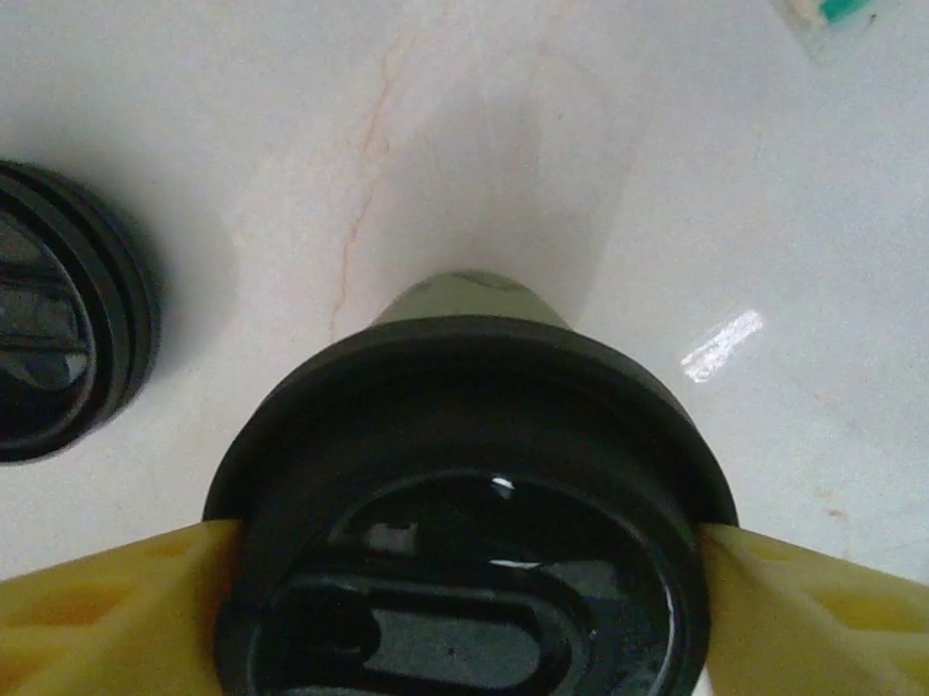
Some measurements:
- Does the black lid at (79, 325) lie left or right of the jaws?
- Easy: left.
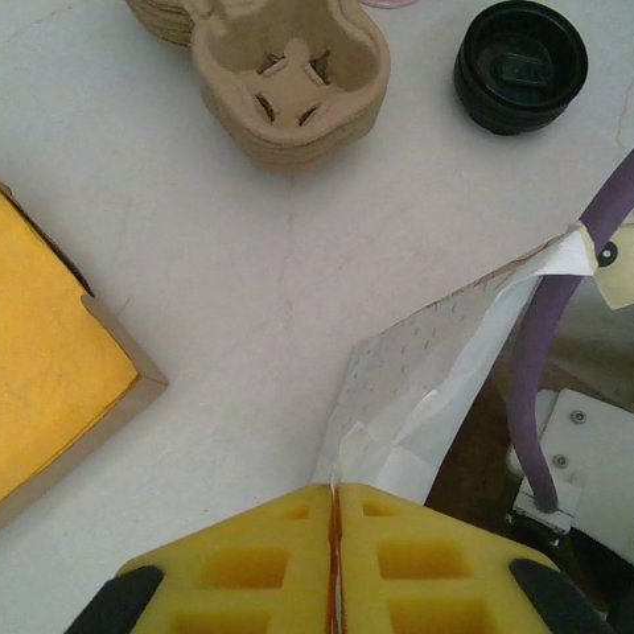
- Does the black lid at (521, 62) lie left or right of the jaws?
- Easy: right.
